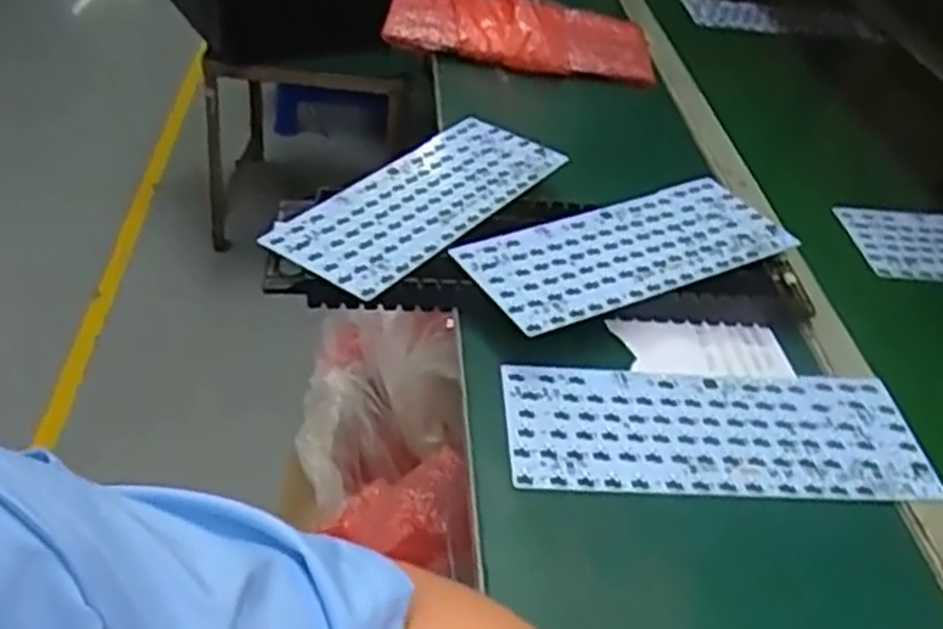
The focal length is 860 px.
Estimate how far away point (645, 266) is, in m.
0.754
